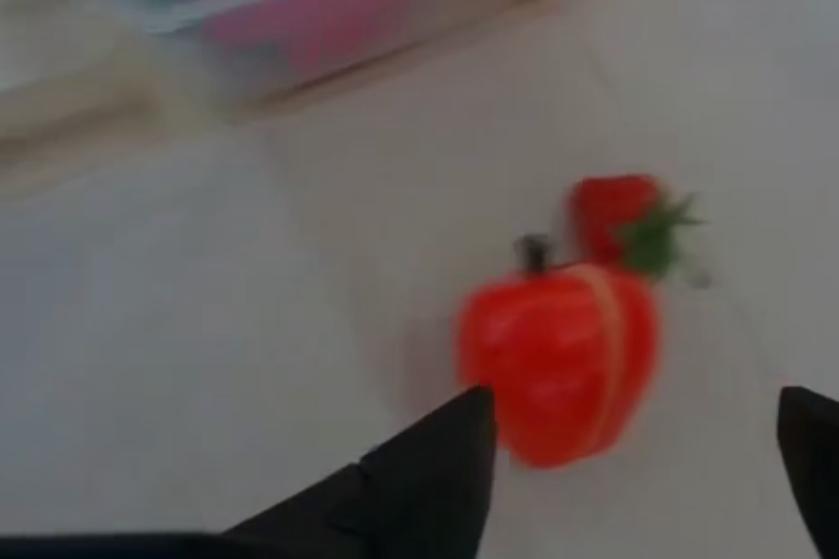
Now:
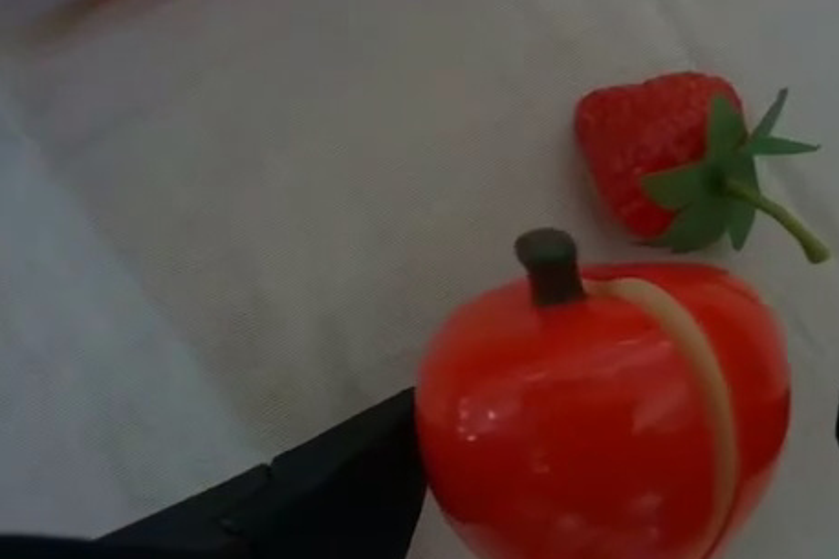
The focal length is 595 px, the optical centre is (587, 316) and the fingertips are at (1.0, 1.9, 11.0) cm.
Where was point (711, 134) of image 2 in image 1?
[648, 210]
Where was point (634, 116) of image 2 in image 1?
[608, 195]
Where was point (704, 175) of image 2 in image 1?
[642, 232]
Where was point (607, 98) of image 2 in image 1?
[593, 183]
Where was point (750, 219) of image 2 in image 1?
[668, 260]
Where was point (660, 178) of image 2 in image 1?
[617, 230]
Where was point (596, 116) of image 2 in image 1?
[585, 192]
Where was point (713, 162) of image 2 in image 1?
[648, 225]
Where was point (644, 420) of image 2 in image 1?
[577, 336]
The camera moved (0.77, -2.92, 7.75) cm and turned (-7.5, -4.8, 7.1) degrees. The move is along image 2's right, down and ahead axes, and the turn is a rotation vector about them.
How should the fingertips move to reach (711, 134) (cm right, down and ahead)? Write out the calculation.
In image 1: (648, 210)
Lens distortion: small
Without the rotation = (648, 210) rotated by (7.5, 4.8, -7.1) degrees = (683, 115)
Disparity in x = 683 − 711 = -28 px
Pixels from centre = 683 − 587 = 96 px
Depth = (focal length × move right − pixels from centre × move ahead) / disparity = (595 × 0.77 − 96 × 7.75) / (-28) = (458.15 − 744) / (-28) = -285.85 / (-28) = 10.2 cm
Right of the camera = (x − centre x) × depth / focal length = (711 − 587) × 10.2 / 595 = 2.1 cm
Down from the camera = (y − centre y) × depth / focal length = (134 − 316) × 10.2 / 595 = -3.1 cm
From the fingertips = (right, down, depth) − fingertips = (2.1, -3.1, 10.2) − (1.0, 1.9, 11.0) = (1.1, -5.0, -0.8) cm
If I closed now, would that point be between the fingertips? no
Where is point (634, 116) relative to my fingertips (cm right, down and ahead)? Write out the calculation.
In image 1: (608, 195)
Lens distortion: small, but the parallax is too slight for a reliable depth
Estimated depth ≈ 11.0 cm
Right of the camera = (x − centre x) × depth / focal length = (634 − 587) × 11.0 / 595 = 0.9 cm
Down from the camera = (y − centre y) × depth / focal length = (116 − 316) × 11.0 / 595 = -3.7 cm
From the fingertips = (right, down, depth) − fingertips = (0.9, -3.7, 11.0) − (1.0, 1.9, 11.0) = (-0.1, -5.6, 0.0) cm
If I closed now, would that point be between the fingertips? no
